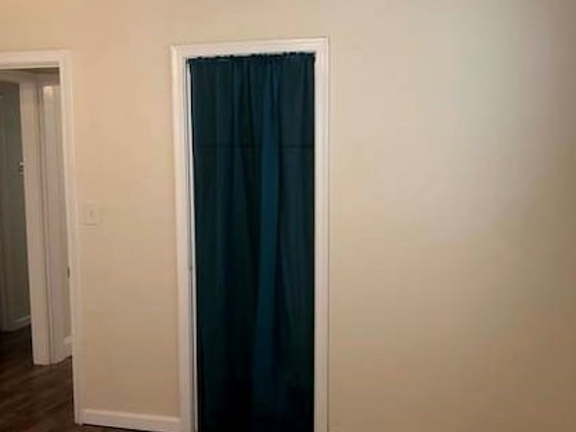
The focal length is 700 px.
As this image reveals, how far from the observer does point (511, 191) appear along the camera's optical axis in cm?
335

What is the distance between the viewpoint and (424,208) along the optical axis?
346 centimetres

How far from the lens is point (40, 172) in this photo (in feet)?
16.9

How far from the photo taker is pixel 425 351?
139 inches

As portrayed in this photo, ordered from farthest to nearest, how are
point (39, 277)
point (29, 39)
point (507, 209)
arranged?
point (39, 277) > point (29, 39) > point (507, 209)

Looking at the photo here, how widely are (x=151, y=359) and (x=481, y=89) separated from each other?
229 centimetres

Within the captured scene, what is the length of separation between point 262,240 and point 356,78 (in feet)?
3.13

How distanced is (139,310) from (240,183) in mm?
951

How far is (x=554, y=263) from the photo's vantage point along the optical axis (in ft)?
10.9

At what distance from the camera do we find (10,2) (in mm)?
3984

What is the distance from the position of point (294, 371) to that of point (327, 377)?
0.63 ft

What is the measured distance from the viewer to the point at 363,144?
11.5 ft

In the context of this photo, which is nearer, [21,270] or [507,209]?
[507,209]

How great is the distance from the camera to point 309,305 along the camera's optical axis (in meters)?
3.68

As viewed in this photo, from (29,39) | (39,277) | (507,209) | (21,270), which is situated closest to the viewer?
(507,209)

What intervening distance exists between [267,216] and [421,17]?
1238 millimetres

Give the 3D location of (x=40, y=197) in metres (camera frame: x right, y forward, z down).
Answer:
(-1.82, 5.19, -0.13)

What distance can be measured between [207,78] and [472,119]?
138cm

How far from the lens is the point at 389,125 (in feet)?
11.4

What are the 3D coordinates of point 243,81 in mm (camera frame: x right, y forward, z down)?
(-231, 3664, -694)

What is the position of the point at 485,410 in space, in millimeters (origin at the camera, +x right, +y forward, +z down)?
(993, 3465, 979)

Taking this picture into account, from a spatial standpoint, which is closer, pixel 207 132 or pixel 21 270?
pixel 207 132

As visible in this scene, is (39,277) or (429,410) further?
(39,277)
